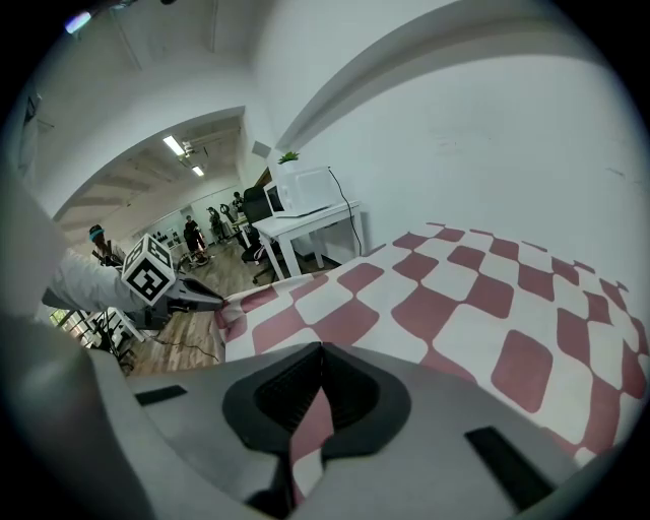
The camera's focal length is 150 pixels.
does the surface at (204,307) sit closer to the lens than the surface at (312,209) does
[A] No
[B] Yes
=> [B]
does the surface at (399,279) sit closer to the lens than the surface at (197,188) does
[A] Yes
[B] No
=> [A]
does the surface at (306,239) sit closer to the lens than the surface at (425,335) does
[A] Yes
[B] No
=> [B]
